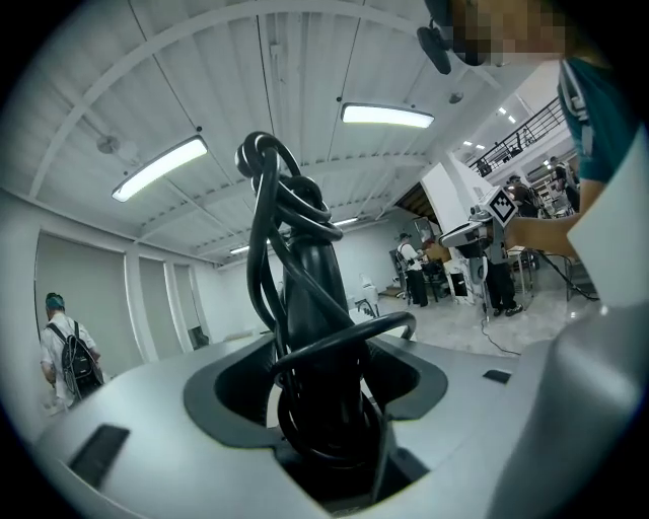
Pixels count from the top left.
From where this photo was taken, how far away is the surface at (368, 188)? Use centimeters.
350.2 cm.
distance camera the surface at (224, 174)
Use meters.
1.700 m.
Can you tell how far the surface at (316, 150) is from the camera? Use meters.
1.883 m.
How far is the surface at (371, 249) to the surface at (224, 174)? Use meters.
4.789 m.
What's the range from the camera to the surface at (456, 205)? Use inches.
98.8 in.
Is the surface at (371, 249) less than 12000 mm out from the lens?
Yep.
